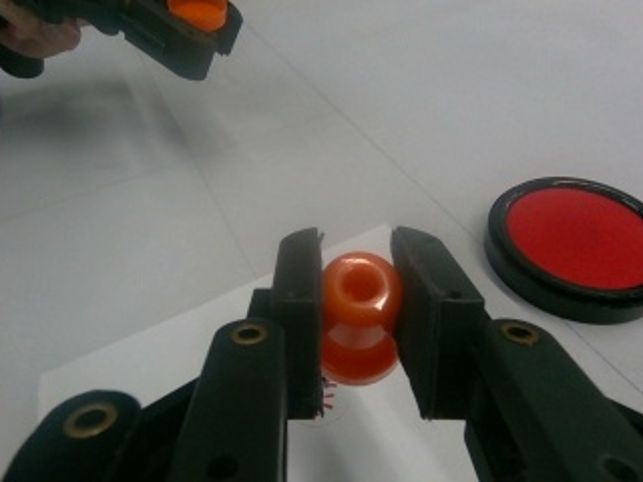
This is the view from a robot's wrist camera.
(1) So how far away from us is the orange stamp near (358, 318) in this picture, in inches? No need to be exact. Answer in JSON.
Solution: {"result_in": 3}
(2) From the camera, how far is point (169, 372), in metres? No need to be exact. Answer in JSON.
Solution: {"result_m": 0.15}
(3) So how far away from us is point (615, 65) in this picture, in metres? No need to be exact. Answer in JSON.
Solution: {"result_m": 0.29}
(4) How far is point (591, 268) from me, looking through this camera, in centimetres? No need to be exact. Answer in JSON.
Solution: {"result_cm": 16}
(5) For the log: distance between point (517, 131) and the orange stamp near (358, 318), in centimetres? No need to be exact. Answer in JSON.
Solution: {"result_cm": 21}
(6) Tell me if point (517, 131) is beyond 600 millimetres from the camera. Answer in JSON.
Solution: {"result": false}
